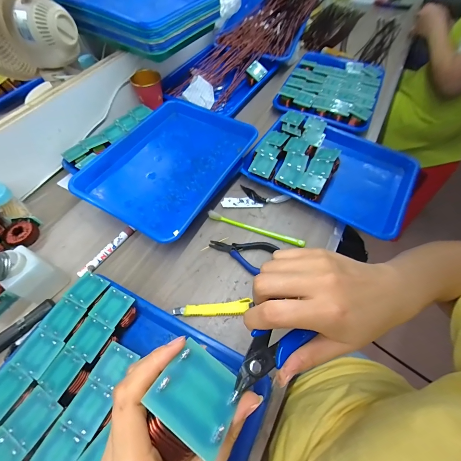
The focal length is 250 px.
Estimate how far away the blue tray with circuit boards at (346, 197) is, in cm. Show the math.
Edge pixels: (259, 140), (408, 204)
Real size across the line of sight ≈ 34.3 cm
Apparent size = √((408 - 259)² + (204 - 140)²) = 162 px
Distance = focal length · real size / apparent size = 250 · 34.3 / 162 = 52.9 cm
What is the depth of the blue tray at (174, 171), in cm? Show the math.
Edge pixels: (68, 188), (257, 132)
Real size across the line of sight ≈ 41.4 cm
Apparent size = √((257 - 68)² + (188 - 132)²) = 197 px
Distance = focal length · real size / apparent size = 250 · 41.4 / 197 = 52.5 cm
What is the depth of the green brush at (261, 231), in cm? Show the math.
Edge pixels: (208, 213), (305, 245)
Real size across the line of sight ≈ 19.4 cm
Apparent size = √((305 - 208)² + (245 - 213)²) = 102 px
Distance = focal length · real size / apparent size = 250 · 19.4 / 102 = 47.5 cm
